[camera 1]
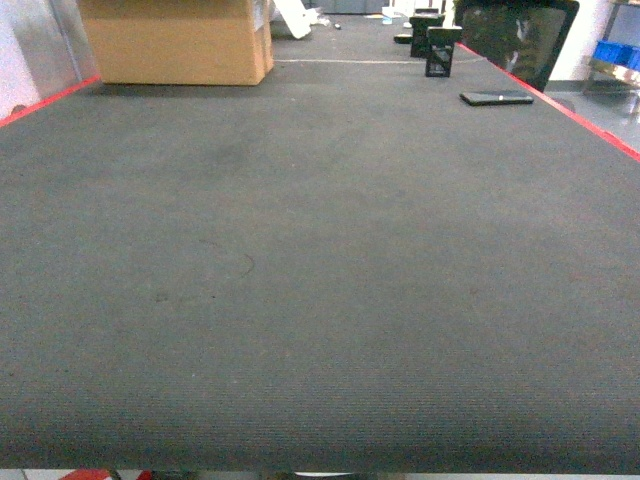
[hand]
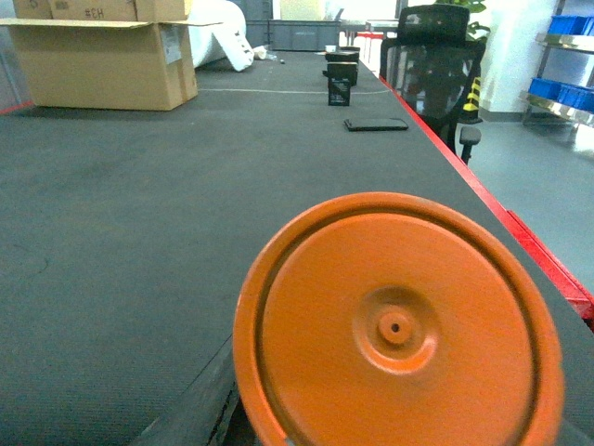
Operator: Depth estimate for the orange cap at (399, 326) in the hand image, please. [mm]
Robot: 67
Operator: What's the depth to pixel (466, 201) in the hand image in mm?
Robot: 667
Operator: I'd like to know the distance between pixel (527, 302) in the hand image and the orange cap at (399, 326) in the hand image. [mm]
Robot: 22
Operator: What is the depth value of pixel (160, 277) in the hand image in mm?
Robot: 458
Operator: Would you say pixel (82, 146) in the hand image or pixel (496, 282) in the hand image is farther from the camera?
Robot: pixel (82, 146) in the hand image
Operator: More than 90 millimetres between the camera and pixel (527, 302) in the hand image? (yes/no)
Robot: No.
